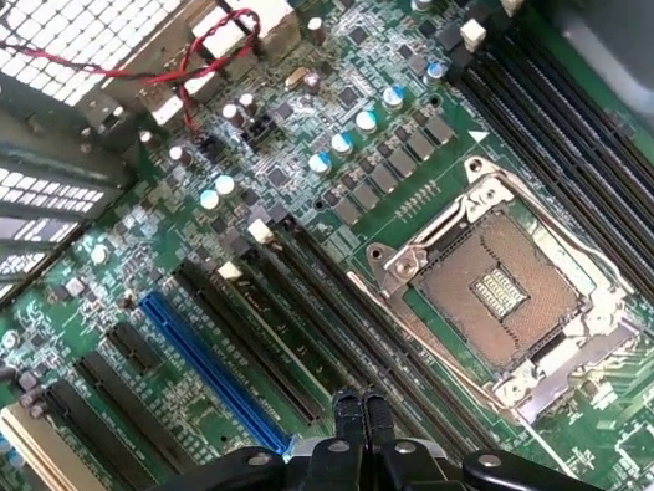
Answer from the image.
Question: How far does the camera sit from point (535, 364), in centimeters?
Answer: About 20.6 cm.

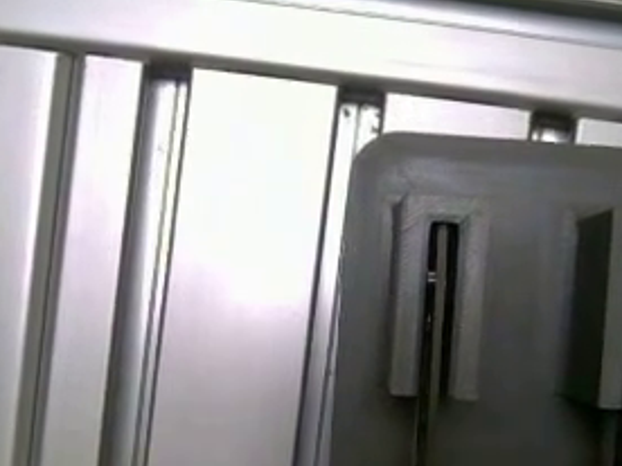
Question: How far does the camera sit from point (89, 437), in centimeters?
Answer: About 18.0 cm.

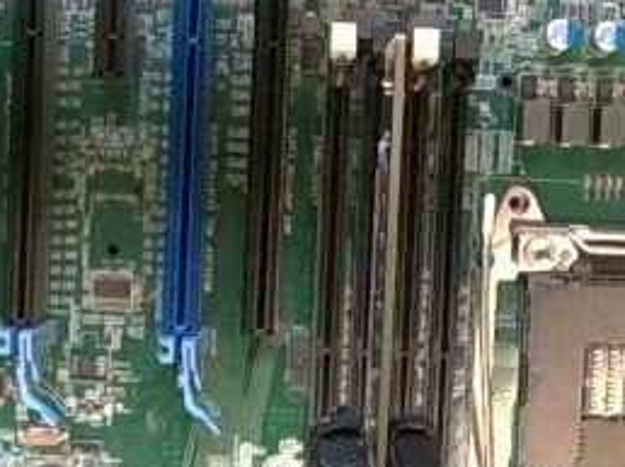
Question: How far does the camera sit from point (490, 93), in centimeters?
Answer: About 25.5 cm.

